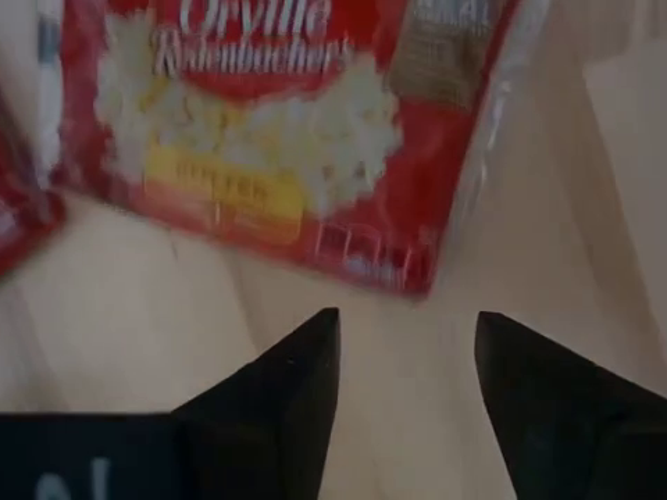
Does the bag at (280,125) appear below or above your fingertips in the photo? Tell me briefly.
In the photo, the bag at (280,125) is above the fingertips.
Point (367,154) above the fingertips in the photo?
Yes.
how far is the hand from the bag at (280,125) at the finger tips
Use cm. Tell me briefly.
The fingertips are 8.6 centimetres from the bag at (280,125).
